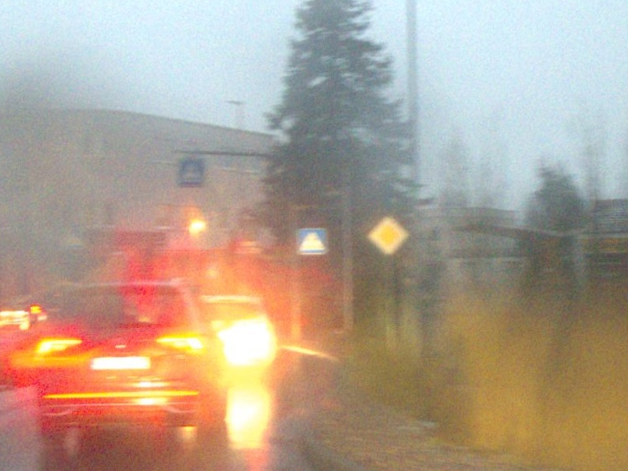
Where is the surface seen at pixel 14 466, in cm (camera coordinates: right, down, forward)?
(-280, 206, 1287)

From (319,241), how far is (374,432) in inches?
1152

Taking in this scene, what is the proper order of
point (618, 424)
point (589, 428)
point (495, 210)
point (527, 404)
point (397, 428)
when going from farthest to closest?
1. point (495, 210)
2. point (397, 428)
3. point (527, 404)
4. point (589, 428)
5. point (618, 424)

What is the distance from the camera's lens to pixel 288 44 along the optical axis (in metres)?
57.0

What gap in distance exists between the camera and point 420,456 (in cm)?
1177

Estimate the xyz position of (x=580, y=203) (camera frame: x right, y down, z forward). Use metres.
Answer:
(4.90, -0.56, 25.52)

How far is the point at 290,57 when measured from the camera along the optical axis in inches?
2210

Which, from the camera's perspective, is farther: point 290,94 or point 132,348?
point 290,94

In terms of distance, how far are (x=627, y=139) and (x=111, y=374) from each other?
1195cm

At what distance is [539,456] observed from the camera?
1109 cm

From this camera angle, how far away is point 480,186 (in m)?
28.2

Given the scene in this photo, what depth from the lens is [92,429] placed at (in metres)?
13.0

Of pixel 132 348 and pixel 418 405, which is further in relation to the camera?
pixel 418 405

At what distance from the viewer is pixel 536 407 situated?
1148cm

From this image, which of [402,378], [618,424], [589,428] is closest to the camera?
[618,424]

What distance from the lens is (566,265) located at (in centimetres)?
2540

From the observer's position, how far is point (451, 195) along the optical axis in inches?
1142

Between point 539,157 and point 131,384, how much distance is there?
47.3 ft

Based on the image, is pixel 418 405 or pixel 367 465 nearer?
pixel 367 465

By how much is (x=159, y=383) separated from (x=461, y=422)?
2865 millimetres

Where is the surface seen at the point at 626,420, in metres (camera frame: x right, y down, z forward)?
(2.40, 1.35, 10.59)

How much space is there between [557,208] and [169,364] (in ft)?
45.3

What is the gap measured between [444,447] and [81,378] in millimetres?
3473
